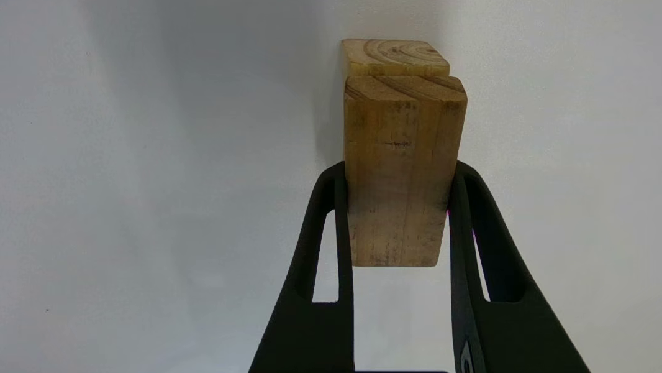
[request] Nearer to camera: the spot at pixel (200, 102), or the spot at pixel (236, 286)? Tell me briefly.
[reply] The spot at pixel (200, 102) is closer.
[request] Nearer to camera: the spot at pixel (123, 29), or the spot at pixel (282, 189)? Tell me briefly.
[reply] The spot at pixel (123, 29) is closer.
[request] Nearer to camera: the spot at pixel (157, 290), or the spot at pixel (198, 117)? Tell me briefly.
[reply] The spot at pixel (198, 117) is closer.
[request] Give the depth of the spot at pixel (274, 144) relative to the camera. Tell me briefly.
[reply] It's 221 mm away.
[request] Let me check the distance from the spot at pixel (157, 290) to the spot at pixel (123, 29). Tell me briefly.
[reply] Straight line: 154 mm.
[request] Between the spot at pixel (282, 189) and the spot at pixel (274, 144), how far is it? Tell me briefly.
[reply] It comes to 31 mm.
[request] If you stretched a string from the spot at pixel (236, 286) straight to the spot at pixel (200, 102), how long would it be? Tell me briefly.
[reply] approx 127 mm
